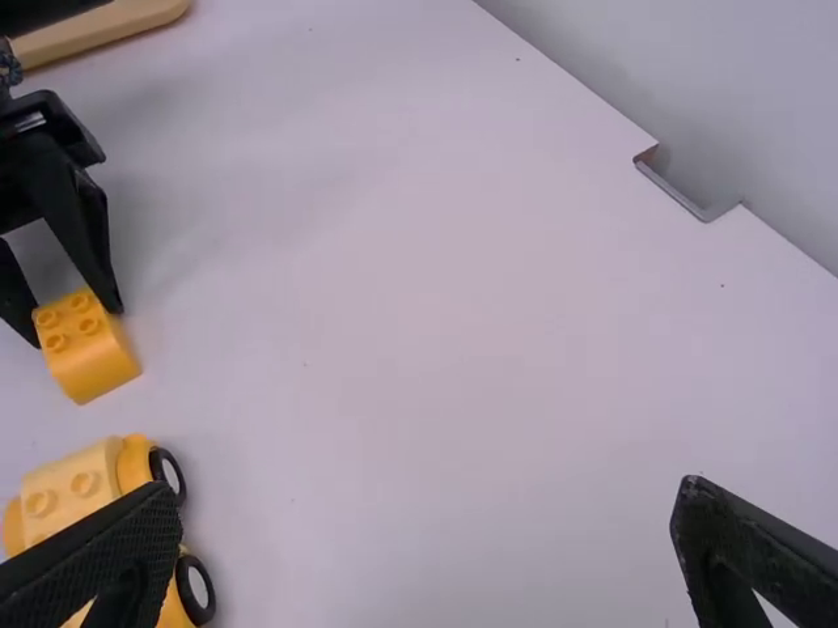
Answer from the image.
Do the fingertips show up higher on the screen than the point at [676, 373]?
no
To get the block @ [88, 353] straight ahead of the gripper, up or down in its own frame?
down
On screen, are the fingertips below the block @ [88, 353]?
yes
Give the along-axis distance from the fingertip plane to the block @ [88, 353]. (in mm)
142
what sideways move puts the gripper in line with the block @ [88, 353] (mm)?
left 161
